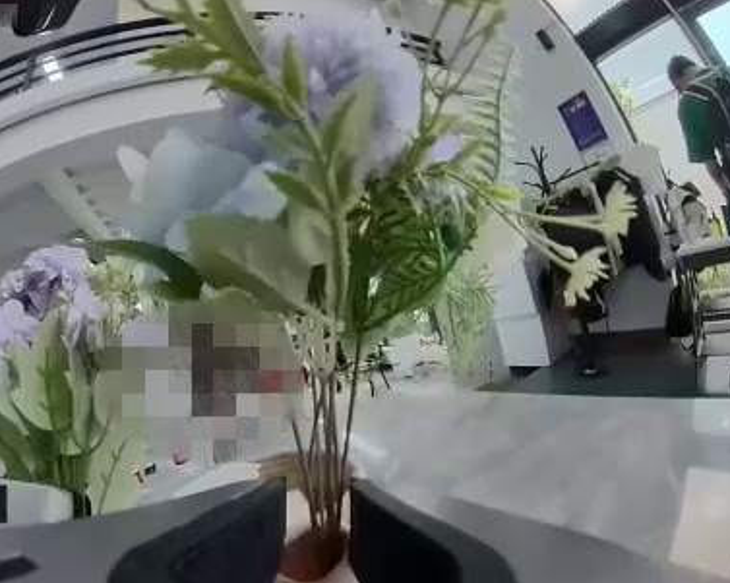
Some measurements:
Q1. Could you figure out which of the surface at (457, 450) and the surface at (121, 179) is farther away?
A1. the surface at (121, 179)

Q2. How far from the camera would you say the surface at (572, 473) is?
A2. about 23cm

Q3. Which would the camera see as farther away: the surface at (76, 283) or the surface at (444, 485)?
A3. the surface at (444, 485)

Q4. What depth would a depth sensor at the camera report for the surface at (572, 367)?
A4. about 224cm

